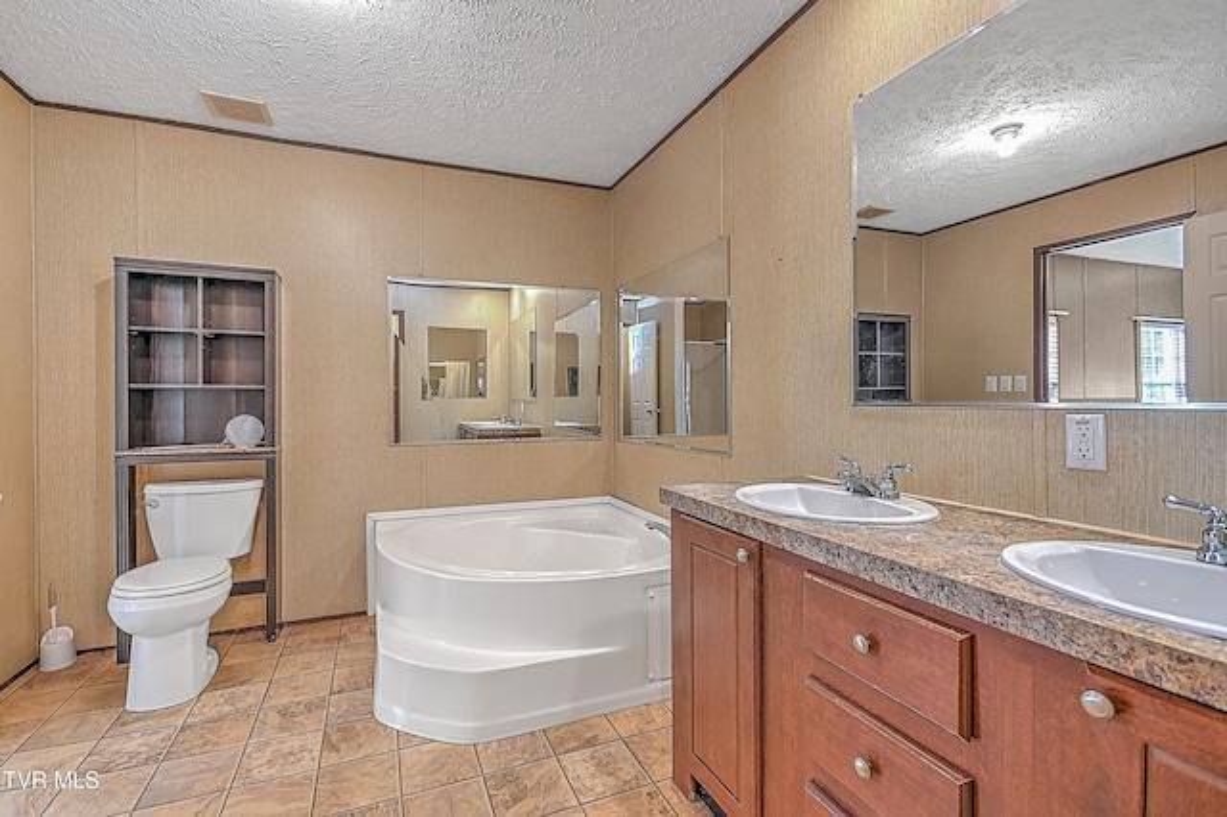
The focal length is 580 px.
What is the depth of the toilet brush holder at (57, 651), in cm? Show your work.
Edges: (57, 626), (57, 671)
True span ≈ 20.4 cm
Span in the image = 671 − 626 = 45 px
Depth = focal length × true span / span in the image = 580 × 20.4 / 45 = 262.9 cm
